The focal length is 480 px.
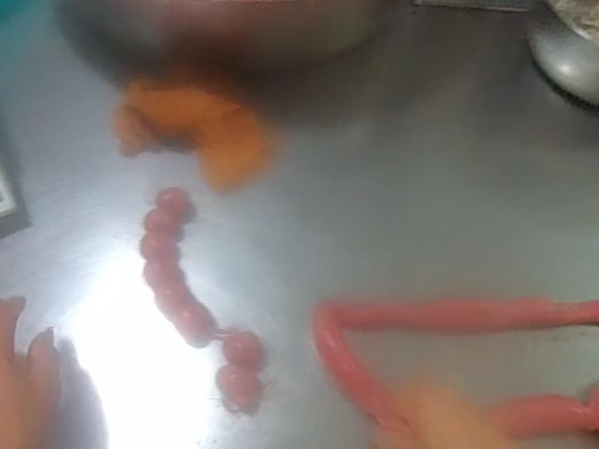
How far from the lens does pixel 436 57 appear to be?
2.618ft

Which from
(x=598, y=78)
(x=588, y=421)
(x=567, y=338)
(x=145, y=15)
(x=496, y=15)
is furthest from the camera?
(x=496, y=15)

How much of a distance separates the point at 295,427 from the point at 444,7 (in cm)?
70.4

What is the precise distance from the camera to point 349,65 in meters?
0.730

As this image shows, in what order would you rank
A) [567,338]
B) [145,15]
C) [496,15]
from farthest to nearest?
[496,15] → [145,15] → [567,338]

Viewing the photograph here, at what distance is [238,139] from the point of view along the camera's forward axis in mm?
594

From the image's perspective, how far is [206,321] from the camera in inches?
18.77

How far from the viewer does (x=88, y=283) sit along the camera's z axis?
20.26 inches

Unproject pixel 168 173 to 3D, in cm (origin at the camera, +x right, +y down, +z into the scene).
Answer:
(-16.6, -6.4, 59.8)

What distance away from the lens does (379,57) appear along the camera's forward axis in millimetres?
749

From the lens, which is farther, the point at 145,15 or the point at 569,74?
the point at 569,74

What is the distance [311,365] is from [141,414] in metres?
0.197

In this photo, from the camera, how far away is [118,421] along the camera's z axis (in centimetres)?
49.9

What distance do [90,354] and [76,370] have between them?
2.6cm

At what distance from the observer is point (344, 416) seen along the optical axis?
45.5 cm

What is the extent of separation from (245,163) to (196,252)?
0.137 meters

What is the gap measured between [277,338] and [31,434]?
23.5 cm

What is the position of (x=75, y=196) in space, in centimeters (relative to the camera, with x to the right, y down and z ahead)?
(-26.7, -3.3, 55.6)

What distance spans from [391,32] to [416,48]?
6.3 cm

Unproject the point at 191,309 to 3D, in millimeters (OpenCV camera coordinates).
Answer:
(-109, 86, 477)

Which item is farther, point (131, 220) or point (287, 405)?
point (131, 220)

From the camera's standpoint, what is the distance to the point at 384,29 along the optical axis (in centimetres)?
73.2

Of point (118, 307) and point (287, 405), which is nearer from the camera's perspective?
point (287, 405)
